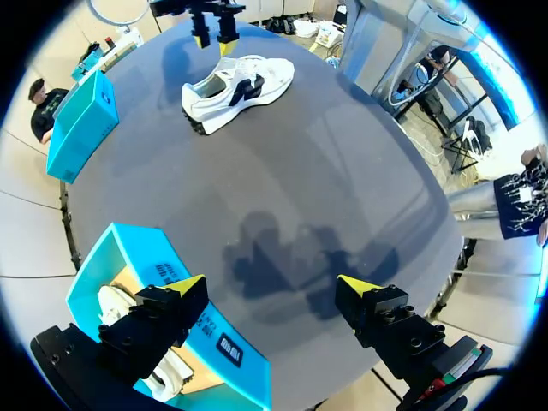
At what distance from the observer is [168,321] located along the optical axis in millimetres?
57

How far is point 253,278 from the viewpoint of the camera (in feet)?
1.035

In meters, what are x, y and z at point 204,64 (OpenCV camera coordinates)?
(-0.216, -0.458, 0.405)

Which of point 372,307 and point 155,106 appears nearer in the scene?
point 372,307

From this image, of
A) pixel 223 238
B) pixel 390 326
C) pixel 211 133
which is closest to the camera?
pixel 390 326

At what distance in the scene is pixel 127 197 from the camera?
13.05 inches

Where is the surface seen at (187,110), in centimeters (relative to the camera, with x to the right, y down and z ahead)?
(-16.7, -19.5, 28.7)

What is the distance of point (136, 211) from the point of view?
1.074 ft

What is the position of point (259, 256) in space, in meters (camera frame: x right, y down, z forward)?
(-0.023, 0.086, 0.322)

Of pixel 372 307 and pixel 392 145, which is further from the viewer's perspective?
pixel 392 145

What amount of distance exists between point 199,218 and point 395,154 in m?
0.481

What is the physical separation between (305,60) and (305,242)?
533 mm

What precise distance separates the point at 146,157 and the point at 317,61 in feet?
1.851

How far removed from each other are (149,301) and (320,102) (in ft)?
1.576

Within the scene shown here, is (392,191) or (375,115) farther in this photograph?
(375,115)

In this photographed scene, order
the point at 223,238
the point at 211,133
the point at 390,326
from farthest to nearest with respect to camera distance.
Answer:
the point at 211,133 > the point at 223,238 > the point at 390,326

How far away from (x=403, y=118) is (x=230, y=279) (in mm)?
2064

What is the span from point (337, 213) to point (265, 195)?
0.474ft

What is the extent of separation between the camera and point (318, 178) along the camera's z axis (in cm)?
35.0

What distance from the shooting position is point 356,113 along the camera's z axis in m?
0.382

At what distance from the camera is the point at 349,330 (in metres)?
0.300

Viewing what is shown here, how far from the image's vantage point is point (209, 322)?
0.805 ft

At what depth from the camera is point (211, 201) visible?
0.336 m
